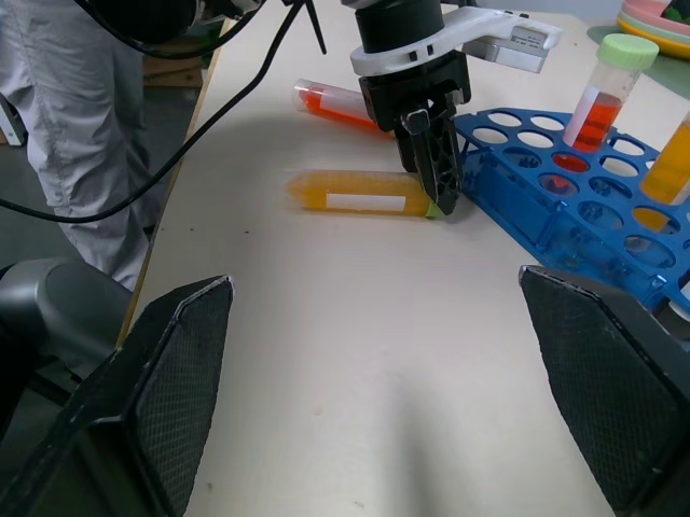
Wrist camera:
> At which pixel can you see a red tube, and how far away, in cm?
[333, 105], 38 centimeters
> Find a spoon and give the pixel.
Not in the image
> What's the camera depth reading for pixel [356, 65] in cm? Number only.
26
